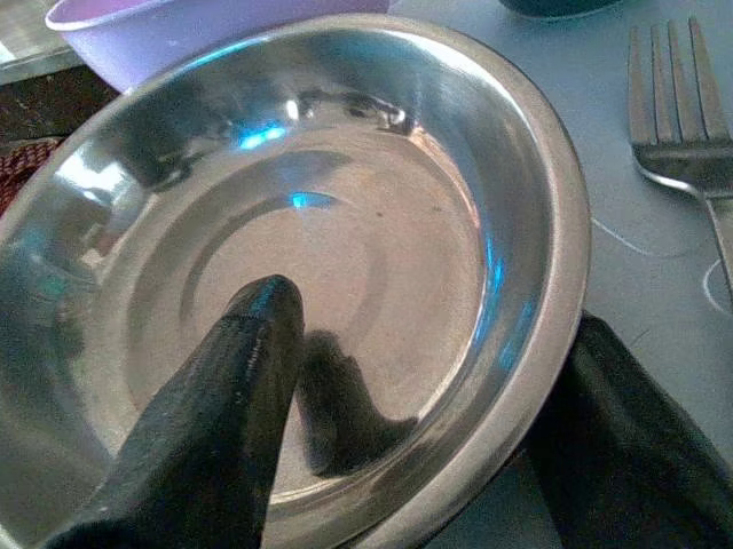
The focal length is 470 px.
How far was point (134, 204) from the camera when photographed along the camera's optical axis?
0.158 m

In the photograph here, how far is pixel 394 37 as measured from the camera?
120 mm

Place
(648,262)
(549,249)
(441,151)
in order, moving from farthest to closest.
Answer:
(441,151) > (648,262) > (549,249)

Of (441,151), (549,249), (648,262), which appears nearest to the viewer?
(549,249)

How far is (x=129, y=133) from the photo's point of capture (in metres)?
0.151

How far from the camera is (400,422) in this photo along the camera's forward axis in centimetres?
9.6

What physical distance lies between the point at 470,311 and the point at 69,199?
0.130 metres

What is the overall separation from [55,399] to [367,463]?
0.089 metres

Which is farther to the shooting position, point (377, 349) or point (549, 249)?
point (377, 349)

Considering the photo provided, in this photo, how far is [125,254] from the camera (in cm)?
15.4

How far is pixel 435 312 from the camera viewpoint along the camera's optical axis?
0.109 meters

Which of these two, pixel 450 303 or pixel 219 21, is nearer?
pixel 450 303

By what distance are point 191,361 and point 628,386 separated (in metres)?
0.063

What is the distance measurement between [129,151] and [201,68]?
1.43 inches

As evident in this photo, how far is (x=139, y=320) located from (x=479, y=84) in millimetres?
118

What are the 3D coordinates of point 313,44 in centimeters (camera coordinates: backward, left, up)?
(-13.6, 1.5, 6.6)

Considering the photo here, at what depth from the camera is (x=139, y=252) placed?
0.154 meters

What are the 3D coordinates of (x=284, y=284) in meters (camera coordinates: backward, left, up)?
(-0.098, 0.017, -0.003)

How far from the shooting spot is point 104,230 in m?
0.154

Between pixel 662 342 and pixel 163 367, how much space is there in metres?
0.125

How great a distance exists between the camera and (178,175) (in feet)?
0.529

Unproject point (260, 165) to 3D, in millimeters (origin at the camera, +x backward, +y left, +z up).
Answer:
(-161, 36, 36)

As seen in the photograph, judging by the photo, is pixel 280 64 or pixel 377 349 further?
pixel 280 64
